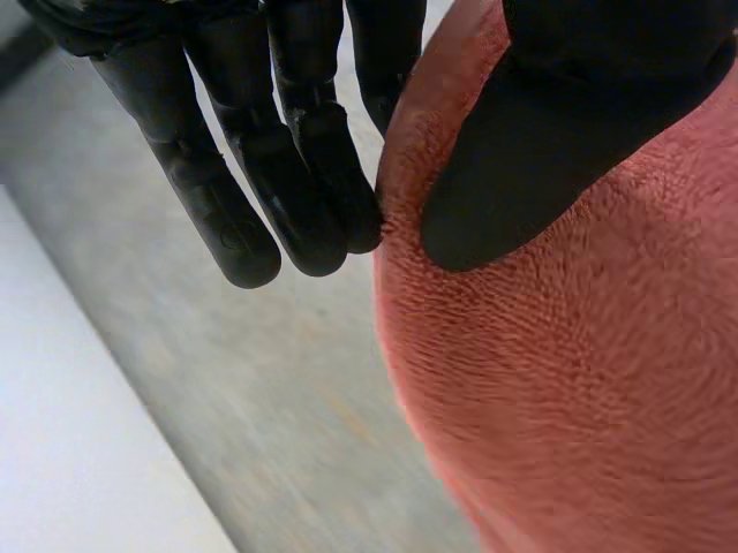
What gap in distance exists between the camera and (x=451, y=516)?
53.2 cm

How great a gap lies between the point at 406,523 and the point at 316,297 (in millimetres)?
318

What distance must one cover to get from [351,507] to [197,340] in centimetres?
33.0

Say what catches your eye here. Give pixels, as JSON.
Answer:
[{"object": "towel", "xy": [577, 380]}]

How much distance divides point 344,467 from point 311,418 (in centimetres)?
7.6

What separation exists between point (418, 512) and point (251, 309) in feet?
1.181

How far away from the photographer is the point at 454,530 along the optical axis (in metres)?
0.526

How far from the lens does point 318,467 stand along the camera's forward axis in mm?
588

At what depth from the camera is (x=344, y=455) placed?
1.919 ft

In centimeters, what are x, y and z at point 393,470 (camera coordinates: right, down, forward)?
(3.0, 23.9, 56.5)

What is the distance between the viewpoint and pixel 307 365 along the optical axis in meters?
0.635

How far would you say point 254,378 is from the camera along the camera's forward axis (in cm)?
64.8

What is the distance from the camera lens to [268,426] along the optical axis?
2.041 feet

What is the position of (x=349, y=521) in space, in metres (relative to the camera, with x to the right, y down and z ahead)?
(-0.025, 0.300, 0.558)

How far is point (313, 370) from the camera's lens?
0.631m
